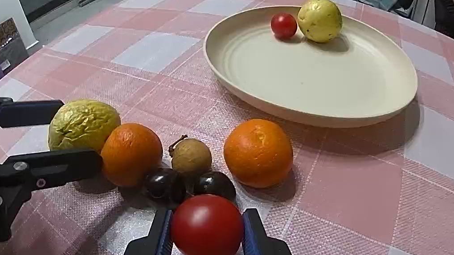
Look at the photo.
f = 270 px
[request] If objects were handed over in order from the top of the image to the bottom, which of the brown longan or the red tomato at [207, 228] would be handed over first? Format: JSON
[reply] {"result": "the brown longan"}
[request] Does the red tomato at [207, 228] miss out on being the less distant of it and the brown longan from the lens? Format: JSON
[reply] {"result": "no"}
[request] Suppose a depth-based mist overlay is applied to the picture. Which of the red tomato at [207, 228] or the brown longan would be hidden more by the mist? Format: JSON
[reply] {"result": "the brown longan"}
